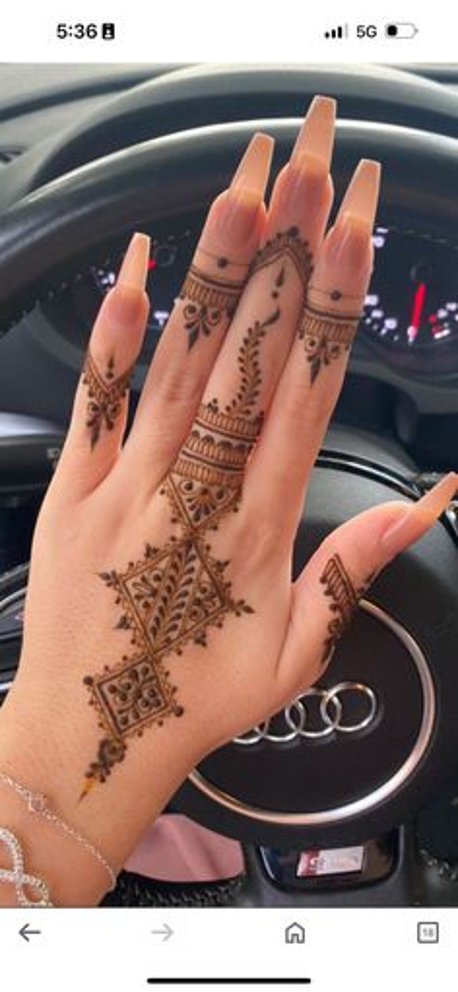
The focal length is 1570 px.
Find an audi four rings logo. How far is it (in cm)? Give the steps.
Pixel: (325, 713)
Opposite edges: (235, 742), (375, 697)
Span in the image = sqrt((375 - 235)^2 + (742 - 697)^2) = 147 px
Actual span: about 7.2 cm
Distance = focal length * actual span / span in the image = 1570 * 7.2 / 147 = 76.9 cm
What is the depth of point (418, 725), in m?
0.777
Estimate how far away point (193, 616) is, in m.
0.706
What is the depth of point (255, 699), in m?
0.720
